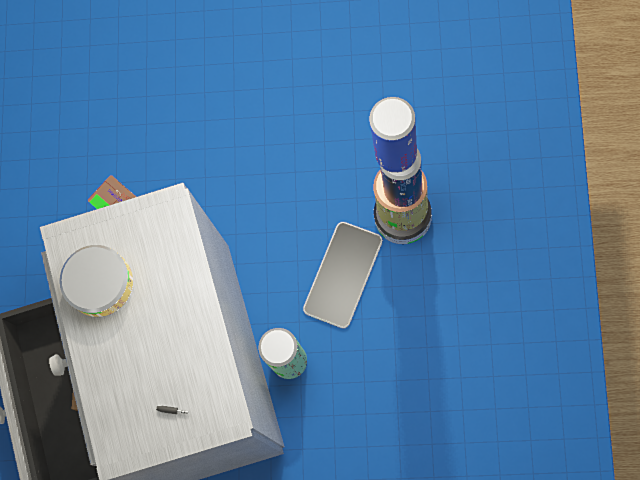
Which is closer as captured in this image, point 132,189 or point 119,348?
point 119,348

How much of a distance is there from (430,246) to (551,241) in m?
0.177

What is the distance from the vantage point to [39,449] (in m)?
1.691

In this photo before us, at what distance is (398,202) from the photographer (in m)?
1.594

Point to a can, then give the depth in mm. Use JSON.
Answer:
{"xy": [96, 280], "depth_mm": 1435}

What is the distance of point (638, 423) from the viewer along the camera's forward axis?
253.8 centimetres

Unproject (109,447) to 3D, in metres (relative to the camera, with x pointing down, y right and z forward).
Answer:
(0.249, -0.253, 1.418)

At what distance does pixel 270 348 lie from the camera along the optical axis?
1.599 meters

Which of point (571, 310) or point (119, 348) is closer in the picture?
point (119, 348)

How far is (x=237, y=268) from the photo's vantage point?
5.809ft

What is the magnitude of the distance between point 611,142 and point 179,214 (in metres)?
1.490

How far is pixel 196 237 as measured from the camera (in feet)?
4.832

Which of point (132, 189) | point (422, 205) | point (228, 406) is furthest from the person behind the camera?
point (132, 189)

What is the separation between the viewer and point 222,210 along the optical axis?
1.795 meters

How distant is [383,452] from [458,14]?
683mm

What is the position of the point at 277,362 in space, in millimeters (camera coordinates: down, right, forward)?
(165, -57, 1594)

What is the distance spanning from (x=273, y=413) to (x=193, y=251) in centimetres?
33.3

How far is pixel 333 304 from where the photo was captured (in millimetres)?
1734
